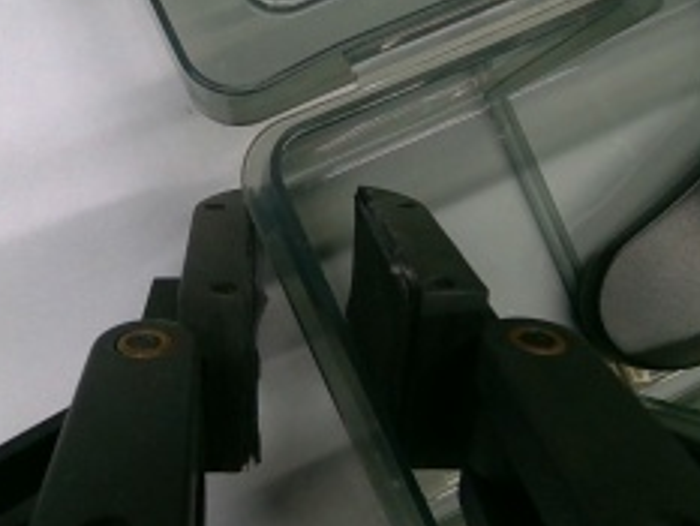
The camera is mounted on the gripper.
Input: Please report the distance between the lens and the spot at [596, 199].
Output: approximately 5 inches
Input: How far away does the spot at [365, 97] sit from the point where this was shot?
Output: approximately 3 inches
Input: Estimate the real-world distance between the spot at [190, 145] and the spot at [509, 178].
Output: approximately 2 inches
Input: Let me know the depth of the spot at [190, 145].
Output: approximately 4 inches
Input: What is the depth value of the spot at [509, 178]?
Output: approximately 5 inches
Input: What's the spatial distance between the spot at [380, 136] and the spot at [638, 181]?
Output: approximately 2 inches
